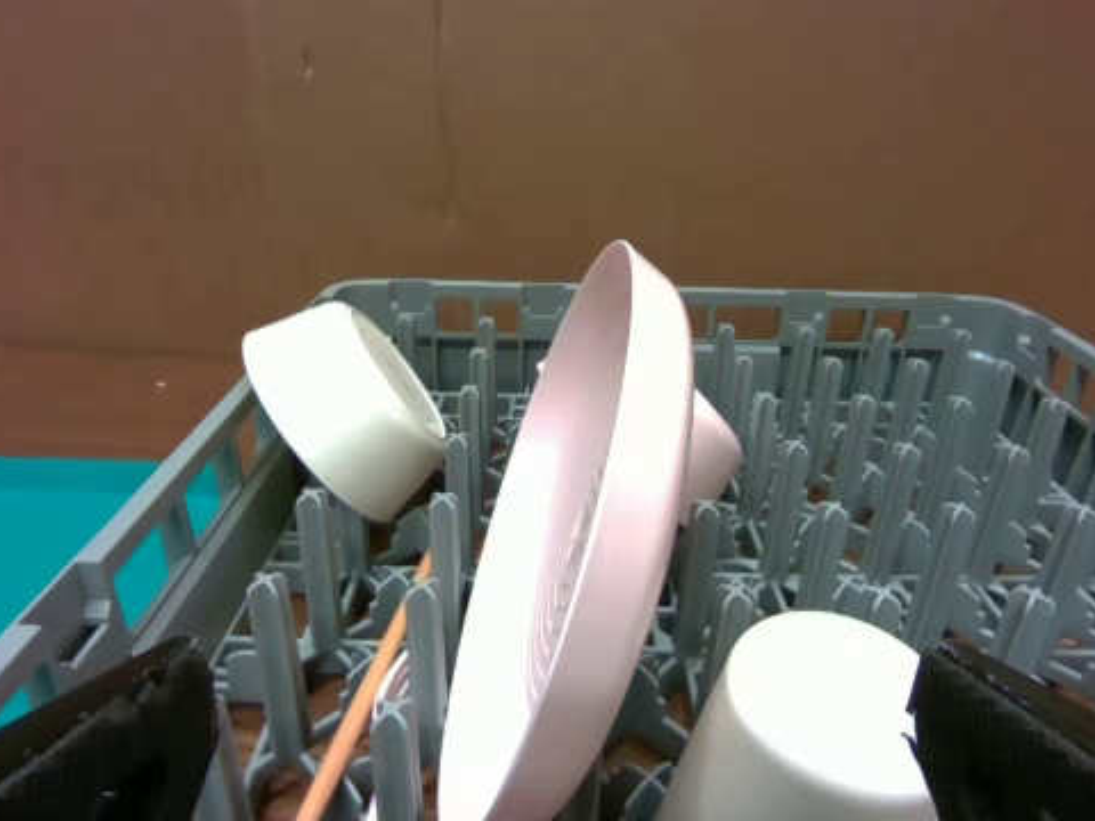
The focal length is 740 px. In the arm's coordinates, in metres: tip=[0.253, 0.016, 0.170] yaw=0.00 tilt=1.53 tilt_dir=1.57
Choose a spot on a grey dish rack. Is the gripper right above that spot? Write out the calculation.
Grey dish rack: pixel (943, 550)
Going straight down, the gripper lands: below the image
Gap right in the image ~ 0.156 m
Gap up in the image ~ 0.172 m
Image right, in the arm's axes = (cos(yaw), sin(yaw)) = (cos(0.00), sin(0.00)) = (1.000, 0.000)
Image up, in the arm's axes = (-sin(yaw), cos(yaw)) = (0.000, 1.000)
Move = gap right * image right + gap up * image up = 0.156 * (1.000, 0.000) + 0.172 * (0.000, 1.000) = (0.156, 0.172) m
Goal = tip + move = (0.253, 0.016) + (0.156, 0.172) = (0.409, 0.188) m
Length of the move = sqrt(0.156**2 + 0.172**2) = 0.232 m
Lined up (within 0.02 m)? 0.232 >= 0.02, so no
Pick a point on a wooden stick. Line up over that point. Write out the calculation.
Wooden stick: pixel (354, 719)
Going straight down, the gripper lands: below the image
Gap right in the image ~ -0.069 m
Gap up in the image ~ 0.111 m
Image right, in the arm's axes = (cos(yaw), sin(yaw)) = (cos(0.00), sin(0.00)) = (1.000, 0.000)
Image up, in the arm's axes = (-sin(yaw), cos(yaw)) = (0.000, 1.000)
Move = gap right * image right + gap up * image up = -0.069 * (1.000, 0.000) + 0.111 * (0.000, 1.000) = (-0.069, 0.111) m
Goal = tip + move = (0.253, 0.016) + (-0.069, 0.111) = (0.184, 0.127) m
Length of the move = sqrt((-0.069)**2 + 0.111**2) = 0.131 m
Lined up before moving (within 0.02 m)? 0.131 >= 0.02, so no
